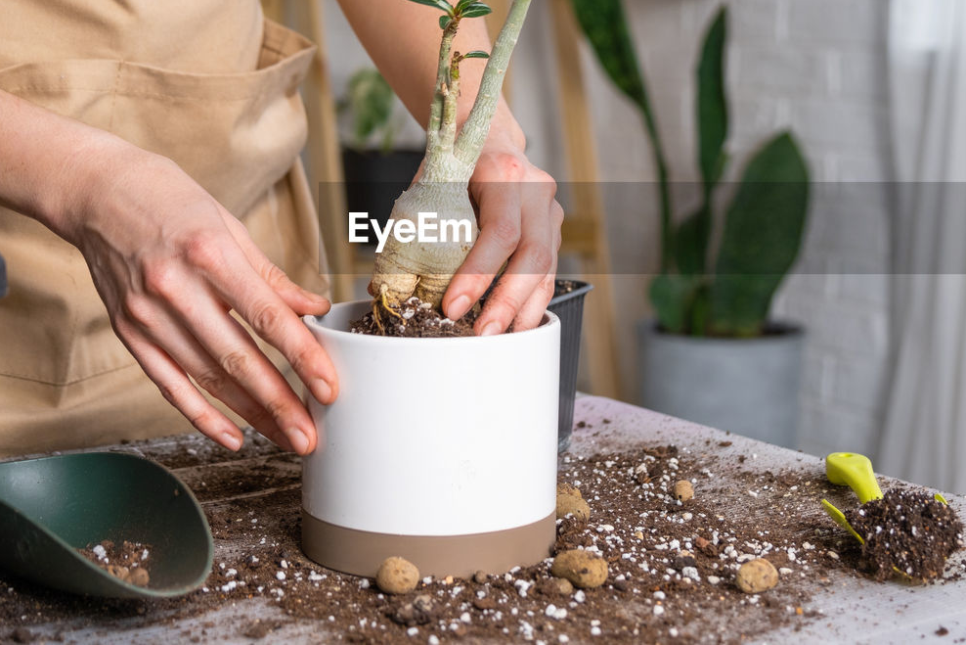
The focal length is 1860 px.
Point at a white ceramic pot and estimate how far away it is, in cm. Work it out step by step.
Pixel: (433, 451)
Edge pixels: (303, 529), (558, 376)
Apparent size = sqrt((558 - 303)^2 + (529 - 376)^2) = 297 px
Actual size: about 14.8 cm
Depth = focal length * actual size / apparent size = 1860 * 14.8 / 297 = 92.7 cm
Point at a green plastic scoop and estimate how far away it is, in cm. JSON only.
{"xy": [85, 518], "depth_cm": 96.4}
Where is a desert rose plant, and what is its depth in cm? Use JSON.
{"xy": [444, 127], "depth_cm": 94.5}
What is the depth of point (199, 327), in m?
0.923
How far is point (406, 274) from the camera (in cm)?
95.6
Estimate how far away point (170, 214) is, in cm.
91.0
